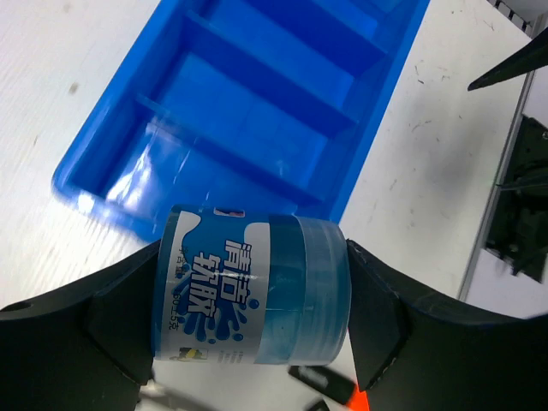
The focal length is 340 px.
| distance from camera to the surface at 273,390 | 336mm |
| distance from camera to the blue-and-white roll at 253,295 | 109mm |
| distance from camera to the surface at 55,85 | 289mm |
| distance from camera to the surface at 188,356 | 113mm |
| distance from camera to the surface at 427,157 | 416mm |
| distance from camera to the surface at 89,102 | 298mm |
